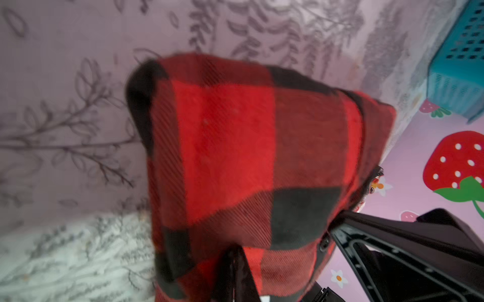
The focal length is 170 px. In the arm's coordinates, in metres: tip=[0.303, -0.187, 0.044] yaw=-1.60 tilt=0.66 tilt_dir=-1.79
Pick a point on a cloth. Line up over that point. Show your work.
Cloth: pixel (264, 145)
Where the gripper would land: (204, 211)
Error right in the image ≈ 0.015 m
Error up in the image ≈ 0.059 m
Image right, in the arm's axes = (cos(yaw), sin(yaw)) = (cos(-1.60), sin(-1.60)) = (-0.029, -1.000)
Image up, in the arm's axes = (-sin(yaw), cos(yaw)) = (1.000, -0.029)
Move = error right · image right + error up · image up = 0.015 · (-0.029, -1.000) + 0.059 · (1.000, -0.029) = (0.059, -0.017) m
Goal = tip + move = (0.303, -0.187) + (0.059, -0.017) = (0.362, -0.204) m
Distance to move = √(0.059² + (-0.017)²) = 0.061 m
Lined up before moving (within 0.02 m)? 0.061 ≥ 0.02, so no
